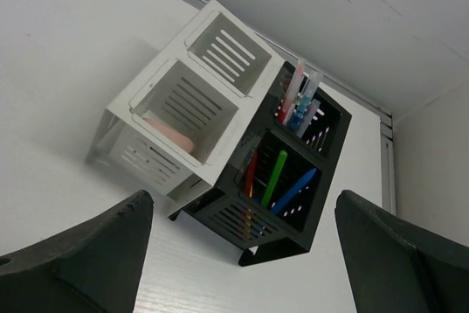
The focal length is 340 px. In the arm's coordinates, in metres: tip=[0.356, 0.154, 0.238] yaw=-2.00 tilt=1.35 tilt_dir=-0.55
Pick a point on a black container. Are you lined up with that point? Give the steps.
Black container: at (227, 209)
Going straight down, the gripper lands at: (124, 268)
Gap right in the image: about 0.075 m
Gap up in the image: about 0.051 m
Image right, in the arm's axes = (cos(yaw), sin(yaw)) = (cos(-2.00), sin(-2.00)) = (-0.416, -0.909)
Image up, in the arm's axes = (-sin(yaw), cos(yaw)) = (0.909, -0.416)
Move = gap right * image right + gap up * image up = 0.075 * (-0.416, -0.909) + 0.051 * (0.909, -0.416) = (0.015, -0.089) m
Goal = tip + move = (0.356, 0.154) + (0.015, -0.089) = (0.371, 0.065) m
Distance to move = sqrt(0.015^2 + (-0.089)^2) = 0.090 m
Lined up (within 0.02 m)? 0.090 >= 0.02, so no
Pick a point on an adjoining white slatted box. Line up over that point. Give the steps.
Adjoining white slatted box: at (203, 86)
Going straight down, the gripper lands at: (124, 268)
Gap right in the image: about 0.026 m
Gap up in the image: about 0.154 m
Image right, in the arm's axes = (cos(yaw), sin(yaw)) = (cos(-2.00), sin(-2.00)) = (-0.416, -0.909)
Image up, in the arm's axes = (-sin(yaw), cos(yaw)) = (0.909, -0.416)
Move = gap right * image right + gap up * image up = 0.026 * (-0.416, -0.909) + 0.154 * (0.909, -0.416) = (0.129, -0.088) m
Goal = tip + move = (0.356, 0.154) + (0.129, -0.088) = (0.485, 0.066) m
Distance to move = sqrt(0.129^2 + (-0.088)^2) = 0.156 m
Lined up before the move (within 0.02 m)? 0.156 >= 0.02, so no
